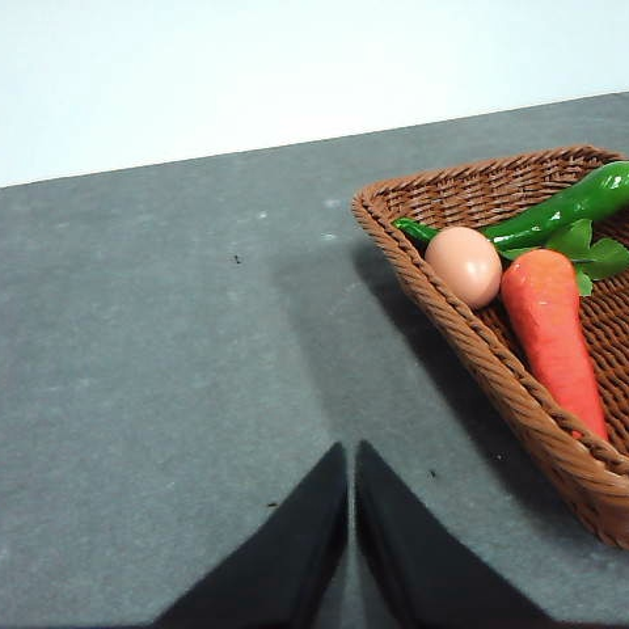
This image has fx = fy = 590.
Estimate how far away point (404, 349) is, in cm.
36.2
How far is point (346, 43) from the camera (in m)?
0.673
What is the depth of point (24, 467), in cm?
30.4
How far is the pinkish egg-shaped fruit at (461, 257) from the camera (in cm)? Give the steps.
True size ≈ 5.3 cm
Edges: (437, 233), (497, 293)
Apparent size = √((497 - 437)² + (293 - 233)²) = 85 px
Depth = focal length · true size / apparent size = 590 · 5.3 / 85 = 36.8 cm
